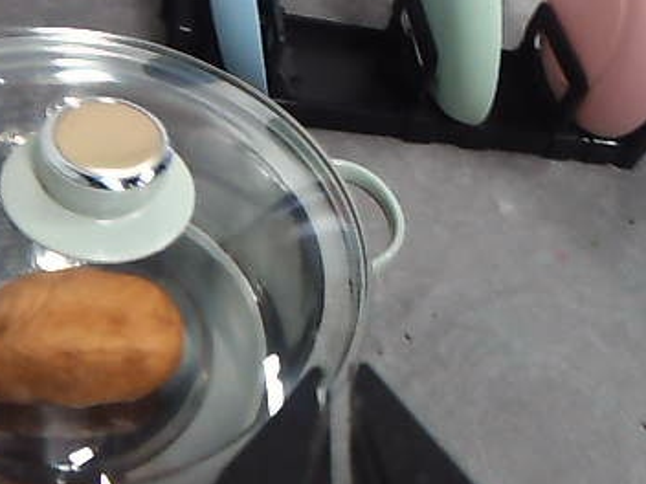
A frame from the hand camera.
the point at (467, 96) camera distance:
0.601 meters
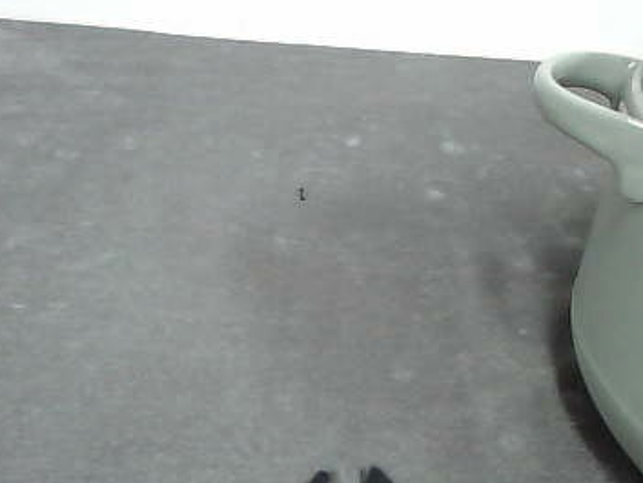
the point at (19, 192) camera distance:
0.461 meters
